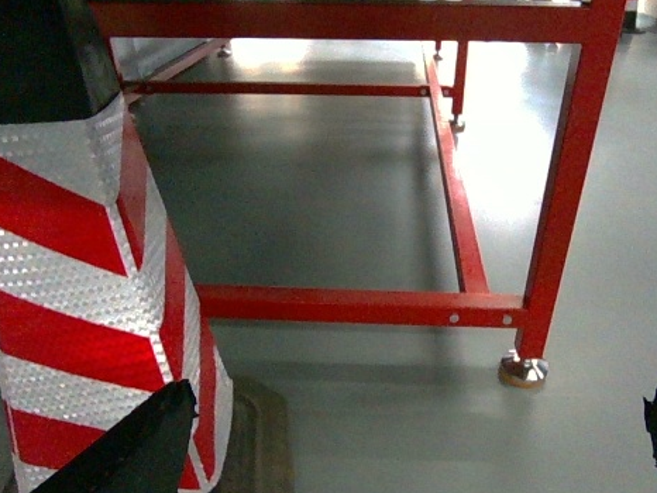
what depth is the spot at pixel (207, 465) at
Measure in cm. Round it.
62

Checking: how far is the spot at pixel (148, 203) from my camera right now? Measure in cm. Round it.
56

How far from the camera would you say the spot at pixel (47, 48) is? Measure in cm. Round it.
45

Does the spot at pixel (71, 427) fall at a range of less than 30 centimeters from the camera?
no

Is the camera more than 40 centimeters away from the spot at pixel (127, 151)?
yes

